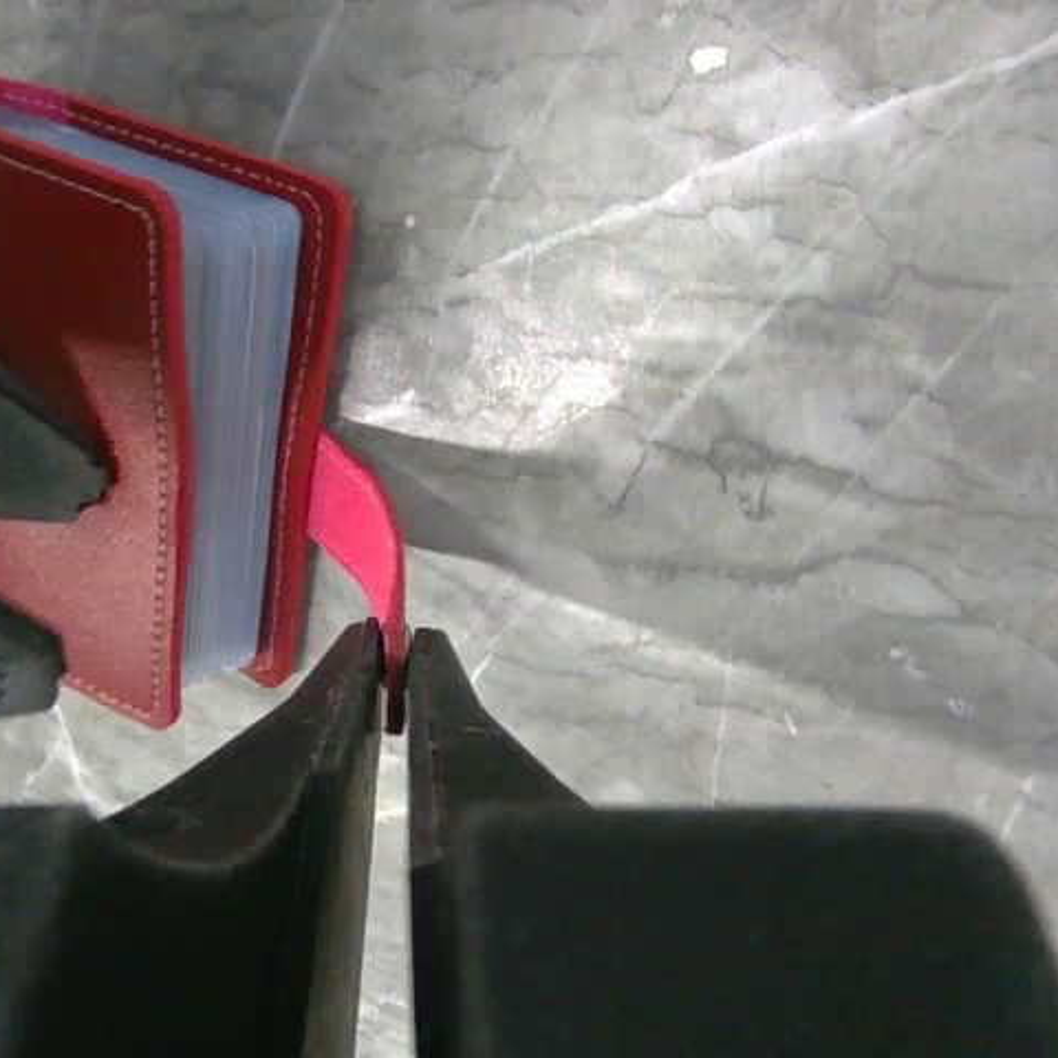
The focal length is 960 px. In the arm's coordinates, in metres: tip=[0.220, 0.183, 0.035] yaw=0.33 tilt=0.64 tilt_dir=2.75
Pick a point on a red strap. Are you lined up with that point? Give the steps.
Red strap: pixel (353, 508)
Spot straight below the gripper: (471, 573)
Error right in the image ≈ -0.021 m
Error up in the image ≈ 0.010 m
Image right, in the arm's axes = (cos(yaw), sin(yaw)) = (cos(0.33), sin(0.33)) = (0.946, 0.324)
Image up, in the arm's axes = (-sin(yaw), cos(yaw)) = (-0.324, 0.946)
Move = error right * image right + error up * image up = -0.021 * (0.946, 0.324) + 0.010 * (-0.324, 0.946) = (-0.023, 0.003) m
New position = tip + move = (0.220, 0.183) + (-0.023, 0.003) = (0.197, 0.186) m
Distance to move = sqrt((-0.023)^2 + 0.003^2) = 0.023 m
Lined up (within 0.02 m)? 0.023 >= 0.02, so no
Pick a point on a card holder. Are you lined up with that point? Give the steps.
Card holder: pixel (47, 232)
Spot straight below the gripper: (471, 573)
Error right in the image ≈ -0.056 m
Error up in the image ≈ 0.058 m
Image right, in the arm's axes = (cos(yaw), sin(yaw)) = (cos(0.33), sin(0.33)) = (0.946, 0.324)
Image up, in the arm's axes = (-sin(yaw), cos(yaw)) = (-0.324, 0.946)
Move = error right * image right + error up * image up = -0.056 * (0.946, 0.324) + 0.058 * (-0.324, 0.946) = (-0.072, 0.037) m
New position = tip + move = (0.220, 0.183) + (-0.072, 0.037) = (0.148, 0.220) m
Distance to move = sqrt((-0.072)^2 + 0.037^2) = 0.081 m
Lined up (within 0.02 m)? 0.081 >= 0.02, so no
